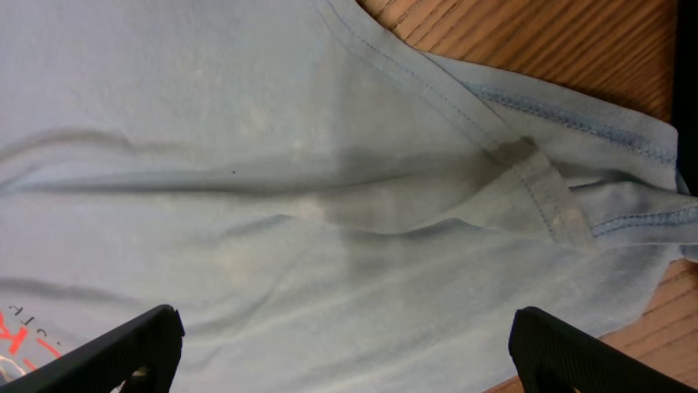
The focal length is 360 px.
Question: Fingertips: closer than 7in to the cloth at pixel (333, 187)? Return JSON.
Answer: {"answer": true}

